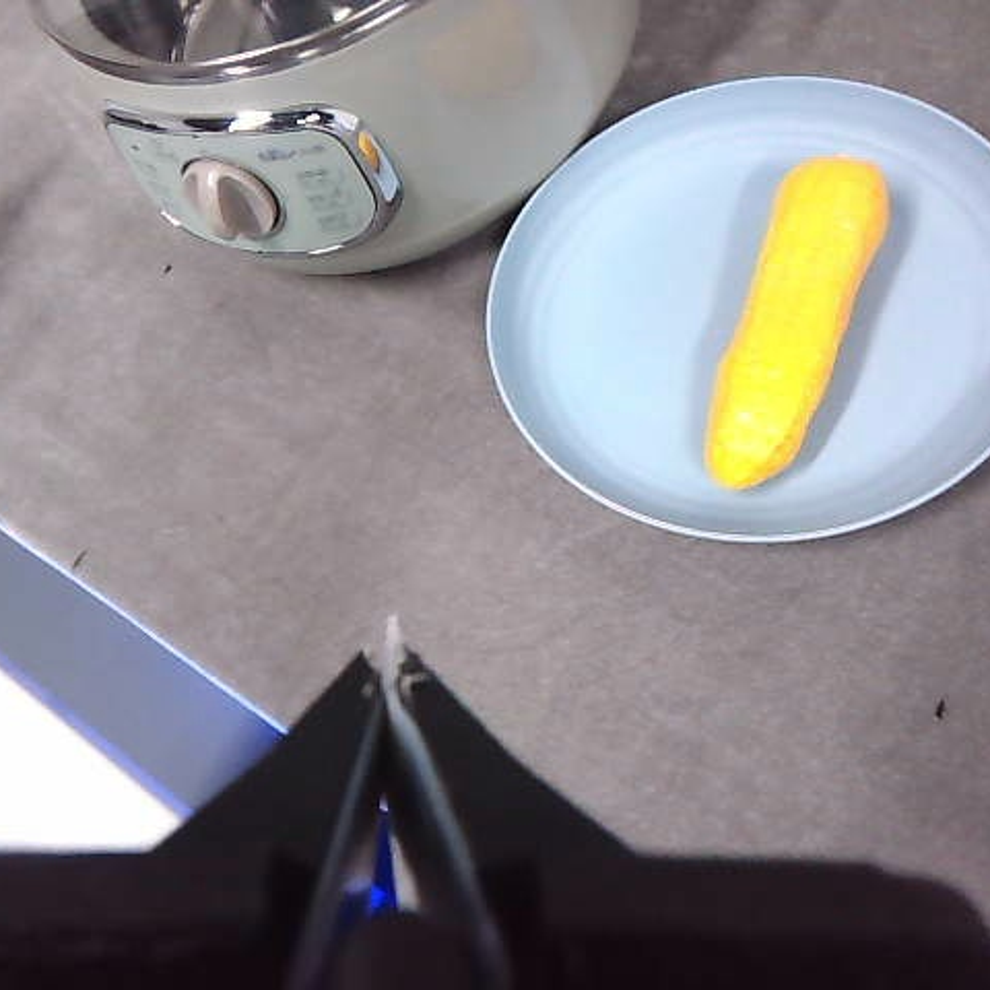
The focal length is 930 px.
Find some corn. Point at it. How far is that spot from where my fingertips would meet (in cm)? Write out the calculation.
Where the fingertips would meet: at (386, 671), depth ≈ 13.4 cm
Corn: at (795, 318), depth ≈ 32.6 cm
Ahead = object depth − fingertip depth = 32.6 − 13.4 = 19.2 cm
Right of the fingertips ≈ 14.2 cm
Down from the fingertips ≈ -8.6 cm
Straight-line distance = √(ahead² + right² + down²) = √(19.2² + 14.2² + (-8.6)²) = 25.4 cm
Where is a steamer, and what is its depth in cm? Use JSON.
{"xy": [333, 124], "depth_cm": 33.1}
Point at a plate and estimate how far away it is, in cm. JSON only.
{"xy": [619, 271], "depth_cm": 39.3}
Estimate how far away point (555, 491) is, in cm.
36.9
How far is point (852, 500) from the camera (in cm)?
32.6
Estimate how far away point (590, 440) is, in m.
0.368
